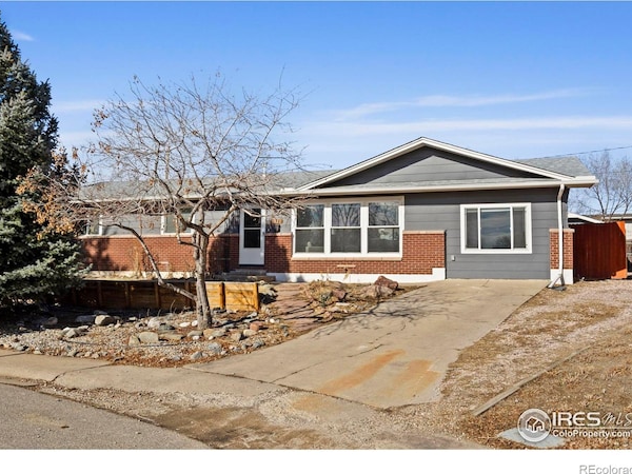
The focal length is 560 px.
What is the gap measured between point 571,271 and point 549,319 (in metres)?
5.41

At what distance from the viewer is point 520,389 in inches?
265

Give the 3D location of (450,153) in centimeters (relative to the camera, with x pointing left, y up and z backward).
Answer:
(-406, 253, -1697)

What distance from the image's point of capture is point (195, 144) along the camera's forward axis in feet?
36.0

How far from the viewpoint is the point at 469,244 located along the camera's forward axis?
54.4 feet

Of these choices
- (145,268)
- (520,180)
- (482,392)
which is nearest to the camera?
(482,392)

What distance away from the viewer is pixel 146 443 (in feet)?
18.1

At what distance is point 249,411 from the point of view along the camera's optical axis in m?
6.71

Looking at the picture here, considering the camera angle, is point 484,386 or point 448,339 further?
point 448,339

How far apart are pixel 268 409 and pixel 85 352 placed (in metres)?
4.91

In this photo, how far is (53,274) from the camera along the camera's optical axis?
39.9 feet

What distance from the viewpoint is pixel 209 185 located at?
37.2 feet

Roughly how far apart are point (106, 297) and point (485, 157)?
11.4 meters

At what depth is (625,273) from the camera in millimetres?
16715

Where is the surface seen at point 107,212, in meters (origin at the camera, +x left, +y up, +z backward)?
(4.08, 0.49, -10.93)

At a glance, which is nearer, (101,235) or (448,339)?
(448,339)

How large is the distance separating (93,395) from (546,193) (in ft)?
43.1

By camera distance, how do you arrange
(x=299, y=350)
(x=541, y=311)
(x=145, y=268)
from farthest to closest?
(x=145, y=268) → (x=541, y=311) → (x=299, y=350)

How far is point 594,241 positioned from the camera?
17.2 metres

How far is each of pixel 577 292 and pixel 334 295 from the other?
605cm

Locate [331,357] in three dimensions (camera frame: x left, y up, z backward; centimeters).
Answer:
(-25, -196, -911)

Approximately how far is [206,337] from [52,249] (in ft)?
14.6
